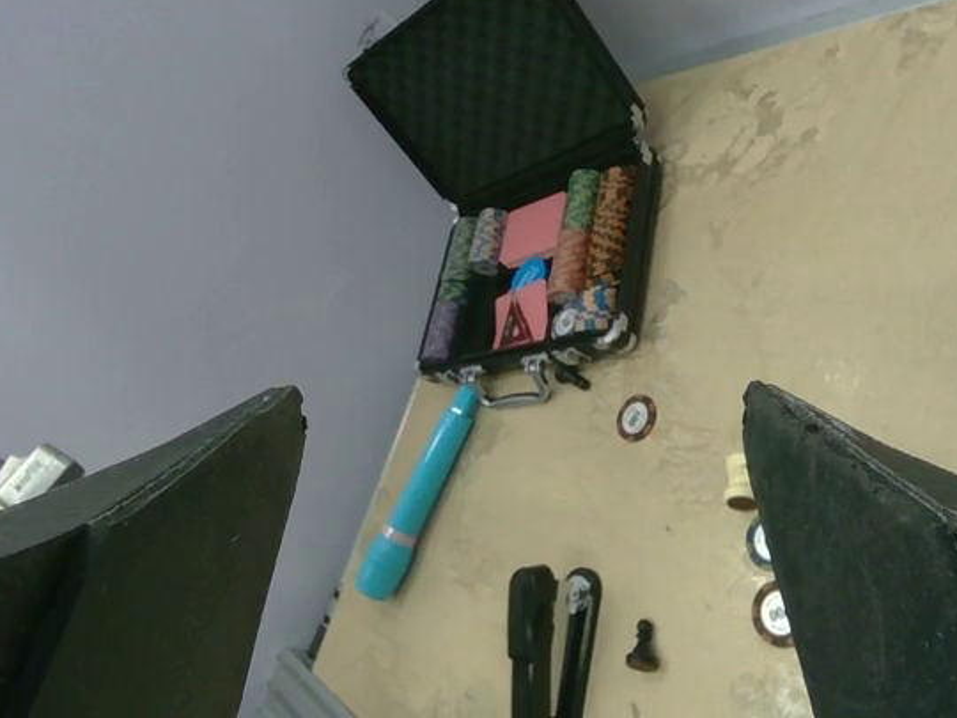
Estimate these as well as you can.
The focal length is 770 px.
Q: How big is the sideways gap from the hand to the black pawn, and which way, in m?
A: 0.084 metres right
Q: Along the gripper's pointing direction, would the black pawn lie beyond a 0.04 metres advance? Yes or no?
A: Yes
